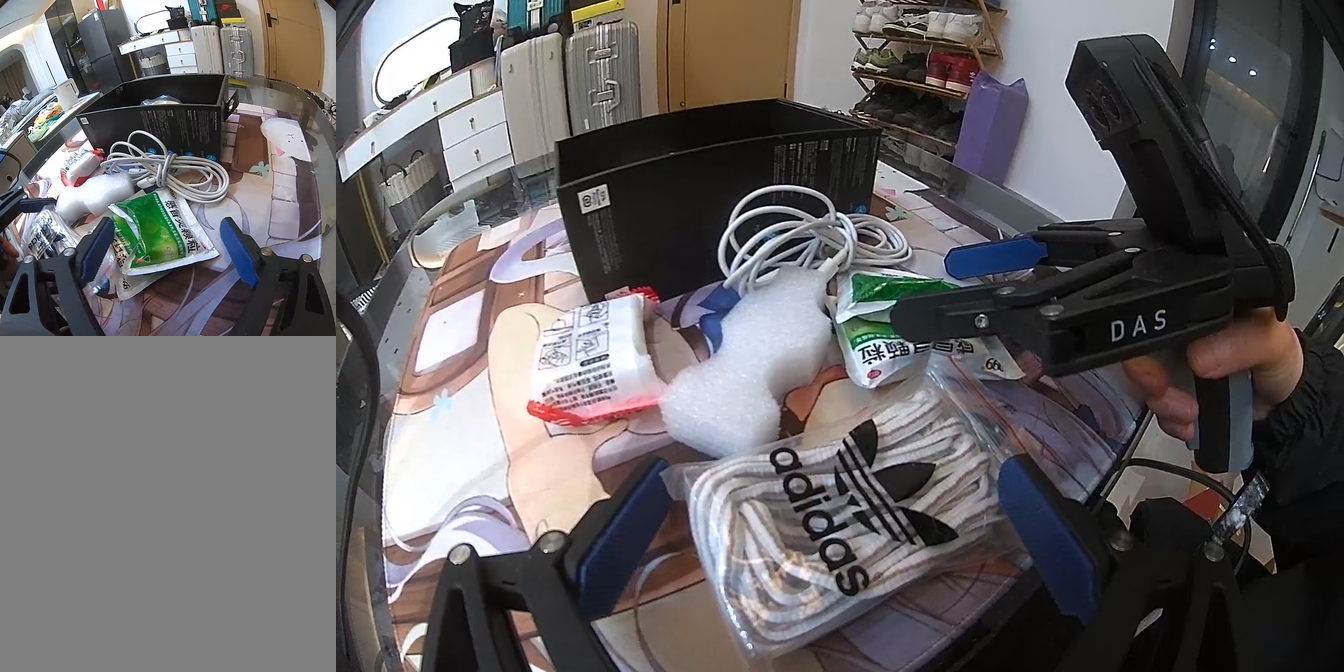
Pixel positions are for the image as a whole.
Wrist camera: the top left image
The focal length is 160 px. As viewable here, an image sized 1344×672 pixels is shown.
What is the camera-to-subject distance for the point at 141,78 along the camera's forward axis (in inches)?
9.17

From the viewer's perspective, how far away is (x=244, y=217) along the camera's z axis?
120mm

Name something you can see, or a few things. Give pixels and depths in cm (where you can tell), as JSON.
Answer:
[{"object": "green sachet", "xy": [159, 232], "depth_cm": 10.6}, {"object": "coiled white cable", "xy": [167, 165]}, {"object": "clear plastic packet", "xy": [162, 99]}]

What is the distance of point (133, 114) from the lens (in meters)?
0.144

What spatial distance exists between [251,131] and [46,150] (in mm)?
441

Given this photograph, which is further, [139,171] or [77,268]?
[139,171]

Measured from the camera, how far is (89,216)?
5.93 inches

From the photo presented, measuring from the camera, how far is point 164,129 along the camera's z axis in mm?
145

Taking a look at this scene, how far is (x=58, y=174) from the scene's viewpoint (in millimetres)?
220

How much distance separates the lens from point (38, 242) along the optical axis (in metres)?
0.106

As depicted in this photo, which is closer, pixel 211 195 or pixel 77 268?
pixel 77 268

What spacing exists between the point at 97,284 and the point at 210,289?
0.296ft

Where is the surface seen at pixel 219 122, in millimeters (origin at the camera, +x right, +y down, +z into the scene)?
(41, -37, 119)

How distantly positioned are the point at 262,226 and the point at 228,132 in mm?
137

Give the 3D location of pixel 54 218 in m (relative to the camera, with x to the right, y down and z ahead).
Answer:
(-0.118, 0.050, 0.128)

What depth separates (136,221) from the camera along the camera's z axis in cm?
11.3

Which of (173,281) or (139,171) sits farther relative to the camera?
(139,171)

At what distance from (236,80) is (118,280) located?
58.3 cm
